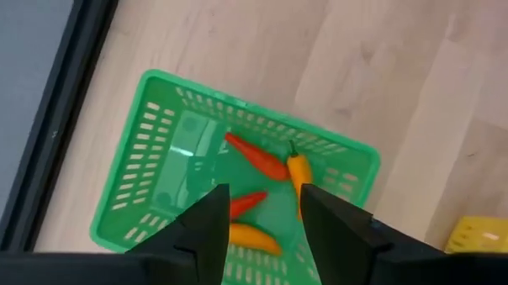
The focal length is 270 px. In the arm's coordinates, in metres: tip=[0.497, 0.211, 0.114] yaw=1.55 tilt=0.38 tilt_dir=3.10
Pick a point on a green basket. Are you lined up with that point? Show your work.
Green basket: pixel (163, 168)
Going straight down, the gripper lands at: (253, 181)
Gap right in the picture ≈ -0.071 m
Gap up in the picture ≈ 0.011 m
Picture right, in the arm's axes = (cos(yaw), sin(yaw)) = (cos(1.55), sin(1.55)) = (0.021, 1.000)
Picture up, in the arm's axes = (-sin(yaw), cos(yaw)) = (-1.000, 0.021)
Move = gap right × picture right + gap up × picture up = -0.071 × (0.021, 1.000) + 0.011 × (-1.000, 0.021) = (-0.012, -0.071) m
Target = tip + move = (0.497, 0.211) + (-0.012, -0.071) = (0.485, 0.140) m
Length of the move = √((-0.012)² + (-0.071)²) = 0.072 m
Lined up (within 0.02 m)? 0.072 ≥ 0.02, so no
